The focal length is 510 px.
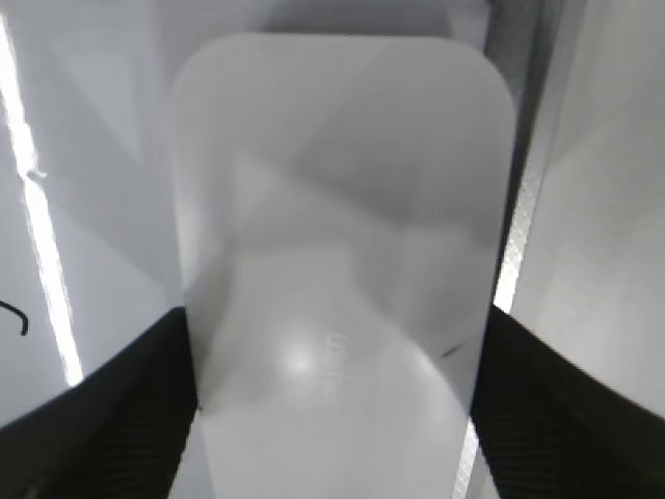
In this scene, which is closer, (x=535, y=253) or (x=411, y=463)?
(x=411, y=463)

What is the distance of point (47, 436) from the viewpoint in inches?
2.76

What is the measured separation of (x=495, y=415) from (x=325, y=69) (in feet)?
0.241

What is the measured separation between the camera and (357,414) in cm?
10.6

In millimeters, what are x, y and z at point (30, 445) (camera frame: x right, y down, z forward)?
(-40, 28, 68)

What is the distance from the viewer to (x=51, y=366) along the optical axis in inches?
6.20

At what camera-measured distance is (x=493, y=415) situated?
10.3 centimetres

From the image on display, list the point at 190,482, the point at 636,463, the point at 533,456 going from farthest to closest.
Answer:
the point at 190,482
the point at 533,456
the point at 636,463

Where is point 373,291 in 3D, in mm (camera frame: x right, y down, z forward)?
(7, 12, 96)

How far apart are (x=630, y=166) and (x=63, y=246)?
147 mm

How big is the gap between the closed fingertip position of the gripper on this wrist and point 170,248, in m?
0.049

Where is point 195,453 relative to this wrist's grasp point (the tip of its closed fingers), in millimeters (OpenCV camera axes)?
(-46, 50, 52)

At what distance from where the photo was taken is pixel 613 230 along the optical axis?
13.7 centimetres

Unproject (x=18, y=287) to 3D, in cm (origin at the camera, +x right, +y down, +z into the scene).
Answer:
(-8.8, 1.6, 14.3)

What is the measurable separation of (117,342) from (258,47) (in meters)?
0.106

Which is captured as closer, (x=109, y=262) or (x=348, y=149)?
(x=348, y=149)

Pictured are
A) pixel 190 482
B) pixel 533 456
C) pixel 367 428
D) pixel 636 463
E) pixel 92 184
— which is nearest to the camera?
pixel 636 463

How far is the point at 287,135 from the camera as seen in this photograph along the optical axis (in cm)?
8.7

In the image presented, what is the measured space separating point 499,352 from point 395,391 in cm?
2.2

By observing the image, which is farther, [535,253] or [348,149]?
[535,253]

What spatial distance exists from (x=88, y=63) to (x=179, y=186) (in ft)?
0.148

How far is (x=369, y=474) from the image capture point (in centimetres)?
11.2

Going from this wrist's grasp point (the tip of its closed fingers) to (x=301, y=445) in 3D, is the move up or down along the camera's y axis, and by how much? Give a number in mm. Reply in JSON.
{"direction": "down", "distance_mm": 20}

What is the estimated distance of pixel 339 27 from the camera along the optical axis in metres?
0.109

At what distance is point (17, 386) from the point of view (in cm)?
16.2

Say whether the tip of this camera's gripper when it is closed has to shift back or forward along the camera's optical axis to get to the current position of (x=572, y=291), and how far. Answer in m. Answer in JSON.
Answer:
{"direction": "forward", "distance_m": 0.026}

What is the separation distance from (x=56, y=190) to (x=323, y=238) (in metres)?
0.077
